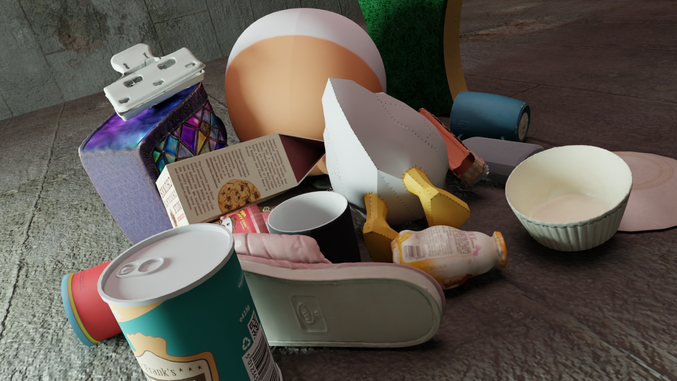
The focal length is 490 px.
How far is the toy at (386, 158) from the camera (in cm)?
60.3
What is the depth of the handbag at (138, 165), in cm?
72.4
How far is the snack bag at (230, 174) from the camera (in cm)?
61.1
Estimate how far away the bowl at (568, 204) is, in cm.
49.9
